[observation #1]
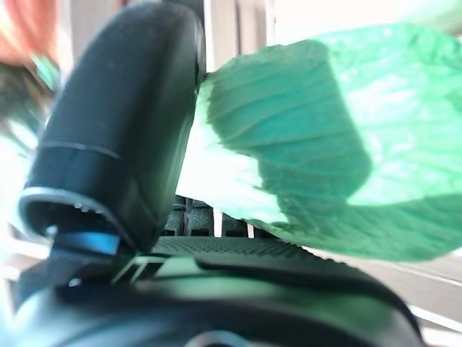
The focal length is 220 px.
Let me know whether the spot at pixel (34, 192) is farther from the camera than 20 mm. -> yes
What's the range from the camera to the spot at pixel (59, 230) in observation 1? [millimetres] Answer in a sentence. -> The estimated depth of the spot at pixel (59, 230) in observation 1 from the camera is 54 mm.
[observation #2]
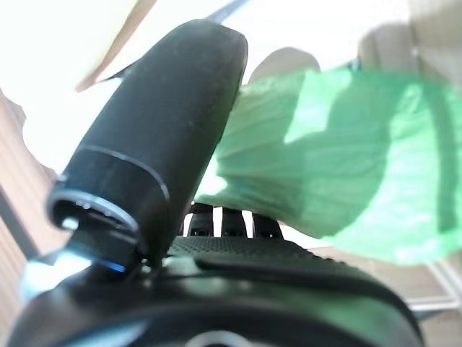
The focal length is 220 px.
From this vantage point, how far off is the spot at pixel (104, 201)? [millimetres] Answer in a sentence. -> The z-distance from the camera to the spot at pixel (104, 201) is 47 mm.
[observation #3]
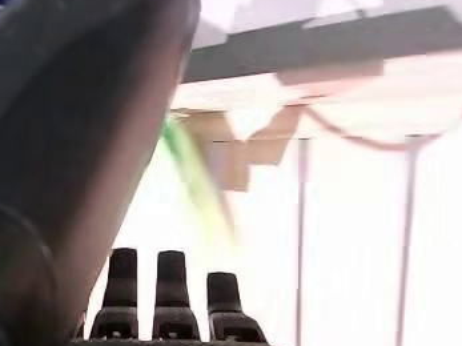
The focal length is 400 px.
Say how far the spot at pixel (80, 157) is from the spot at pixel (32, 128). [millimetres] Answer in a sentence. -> Measured in 3D, the distance from the spot at pixel (80, 157) to the spot at pixel (32, 128) is 8 mm.
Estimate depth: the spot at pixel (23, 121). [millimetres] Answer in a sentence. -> Along the camera's viewing axis, the spot at pixel (23, 121) is 56 mm out.
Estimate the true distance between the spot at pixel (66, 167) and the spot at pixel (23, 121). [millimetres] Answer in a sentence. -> The spot at pixel (66, 167) and the spot at pixel (23, 121) sit about 9 mm from each other.
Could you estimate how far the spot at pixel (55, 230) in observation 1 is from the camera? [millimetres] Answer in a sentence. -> Relative to the camera, the spot at pixel (55, 230) in observation 1 sits at a depth of 54 mm.
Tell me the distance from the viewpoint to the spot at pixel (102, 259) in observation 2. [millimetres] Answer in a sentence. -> From where the picture was taken, the spot at pixel (102, 259) in observation 2 is about 49 mm away.
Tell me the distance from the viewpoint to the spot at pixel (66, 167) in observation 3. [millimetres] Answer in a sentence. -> From the lens, the spot at pixel (66, 167) in observation 3 is about 58 mm away.
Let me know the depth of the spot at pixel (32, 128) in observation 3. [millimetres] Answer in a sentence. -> The spot at pixel (32, 128) in observation 3 sits 57 mm from the camera.
